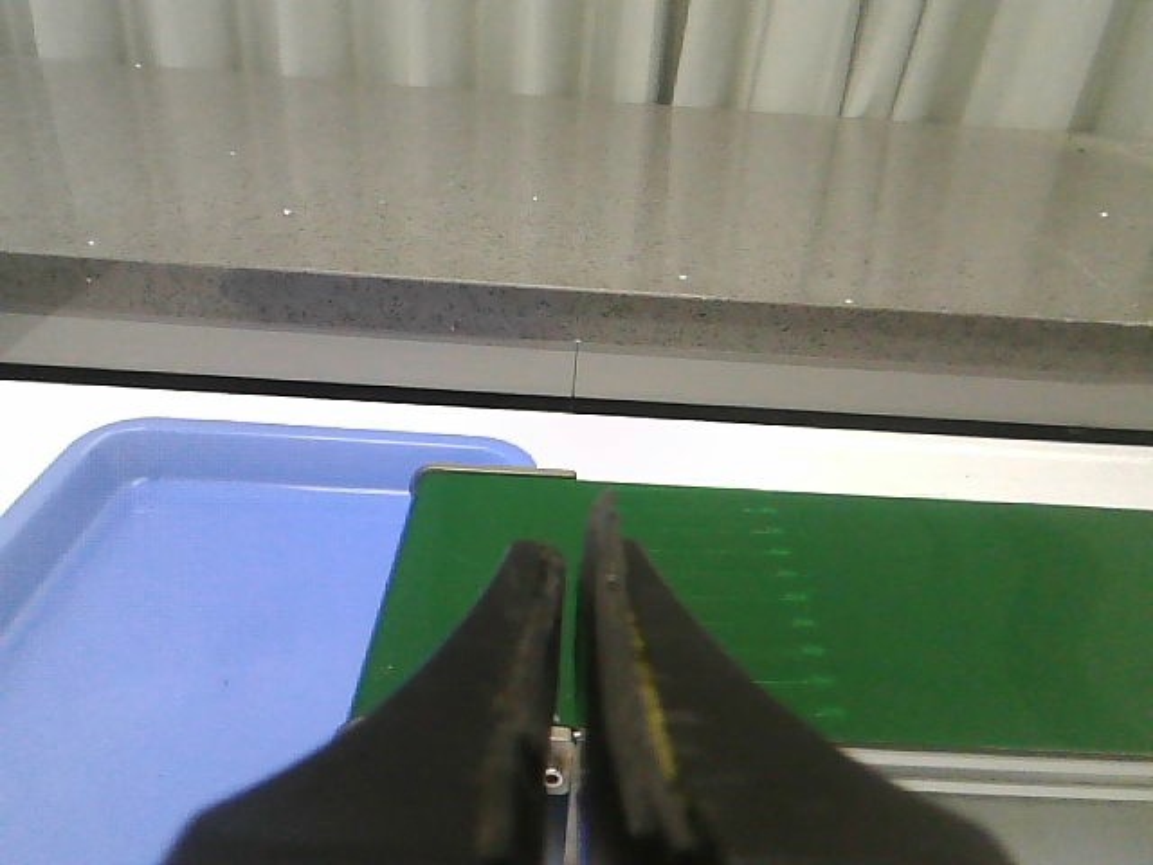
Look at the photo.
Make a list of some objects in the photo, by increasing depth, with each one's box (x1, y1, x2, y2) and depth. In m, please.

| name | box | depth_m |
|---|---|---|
| green board | [353, 472, 1153, 755] | 0.357 |
| blue plastic tray | [0, 420, 531, 865] | 0.434 |

